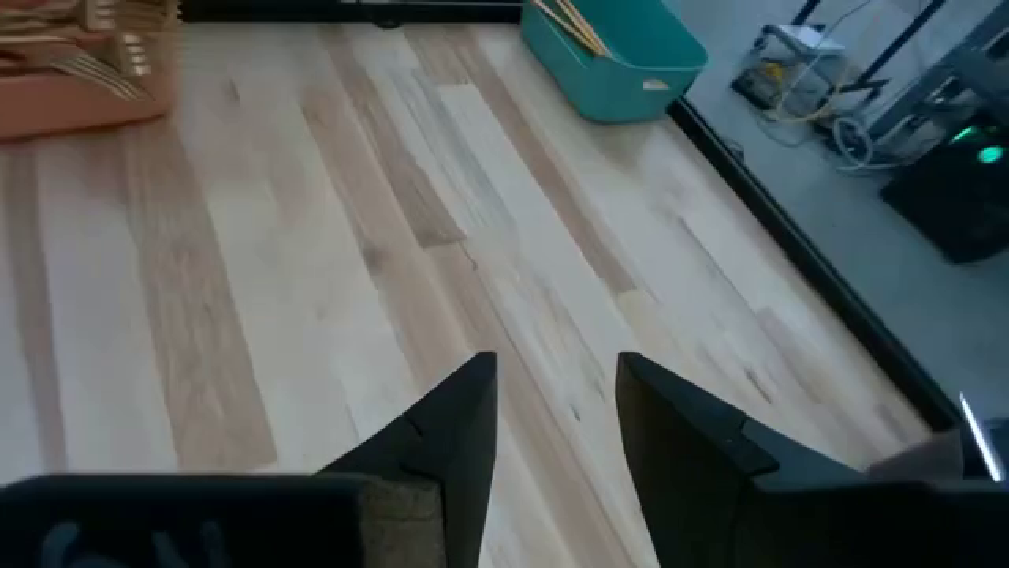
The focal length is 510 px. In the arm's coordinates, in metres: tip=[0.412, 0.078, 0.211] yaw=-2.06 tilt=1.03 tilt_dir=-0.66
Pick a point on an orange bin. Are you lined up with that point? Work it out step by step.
Orange bin: pixel (87, 97)
Going straight down, the gripper lands at: (425, 552)
Gap right in the image ≈ -0.258 m
Gap up in the image ≈ 0.251 m
Image right, in the arm's axes = (cos(yaw), sin(yaw)) = (cos(-2.06), sin(-2.06)) = (-0.470, -0.883)
Image up, in the arm's axes = (-sin(yaw), cos(yaw)) = (0.883, -0.470)
Move = gap right × image right + gap up × image up = -0.258 × (-0.470, -0.883) + 0.251 × (0.883, -0.470) = (0.343, 0.110) m
Goal = tip + move = (0.412, 0.078) + (0.343, 0.110) = (0.755, 0.188) m
Length of the move = √(0.343² + 0.110²) = 0.360 m
Lined up (within 0.02 m)? 0.360 ≥ 0.02, so no
